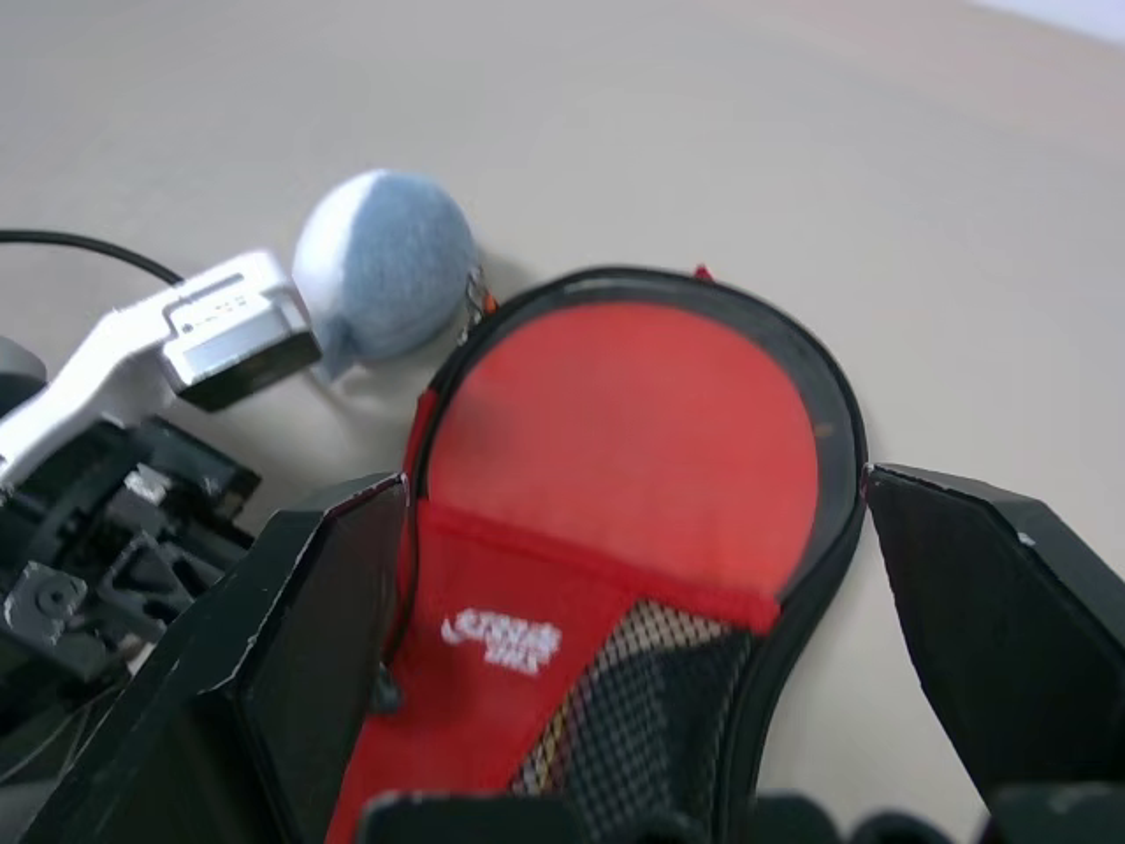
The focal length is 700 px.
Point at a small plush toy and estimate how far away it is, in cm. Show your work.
Pixel: (384, 262)
Edges: (349, 181), (411, 347)
Apparent size = √((411 - 349)² + (347 - 181)²) = 177 px
Actual size ≈ 6.9 cm
Depth = focal length × actual size / apparent size = 700 × 6.9 / 177 = 27.3 cm
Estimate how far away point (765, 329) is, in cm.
29.4
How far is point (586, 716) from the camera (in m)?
0.200
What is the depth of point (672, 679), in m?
0.207
